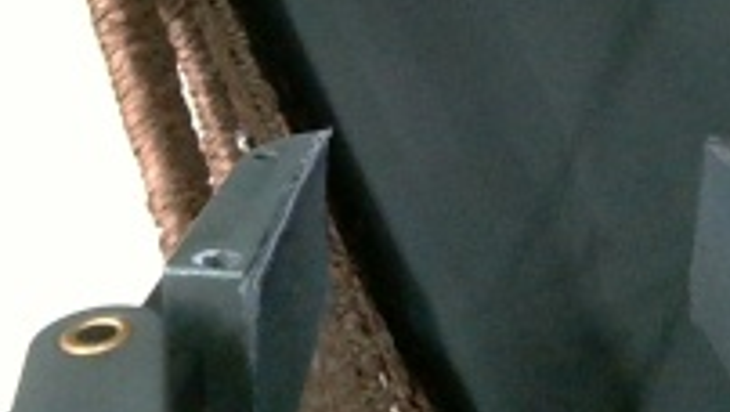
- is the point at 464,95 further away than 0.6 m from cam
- No.
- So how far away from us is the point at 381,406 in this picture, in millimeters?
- Approx. 236 mm.
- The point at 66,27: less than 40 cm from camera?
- Yes.
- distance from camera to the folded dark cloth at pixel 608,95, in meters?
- Approx. 0.201 m.
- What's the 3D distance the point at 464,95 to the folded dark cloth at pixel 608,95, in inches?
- Approx. 1.7 in.
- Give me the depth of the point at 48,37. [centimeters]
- Approx. 32.3 cm.
